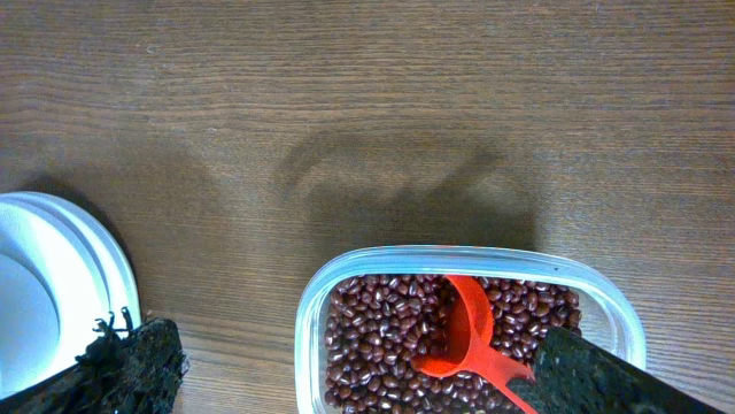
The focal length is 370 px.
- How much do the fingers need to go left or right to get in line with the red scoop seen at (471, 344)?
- From here, 2.1 in right.
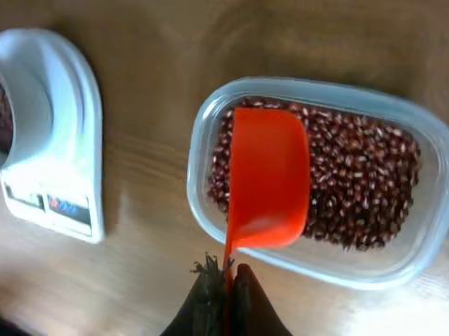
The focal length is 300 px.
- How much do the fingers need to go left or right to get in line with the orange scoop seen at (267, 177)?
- From here, 0.5 in right.
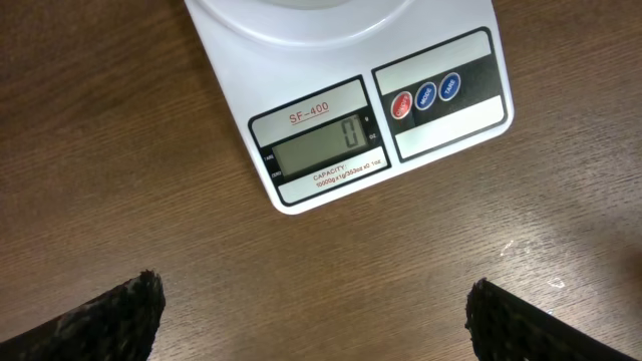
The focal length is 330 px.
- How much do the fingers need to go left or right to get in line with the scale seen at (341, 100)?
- From here, 0.5 in right.
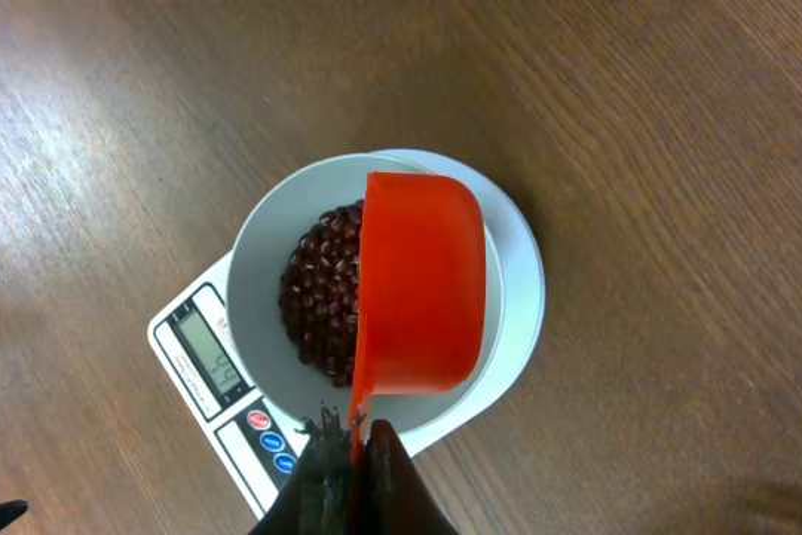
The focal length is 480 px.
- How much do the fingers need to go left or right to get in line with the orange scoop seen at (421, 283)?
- From here, 0.5 in right.
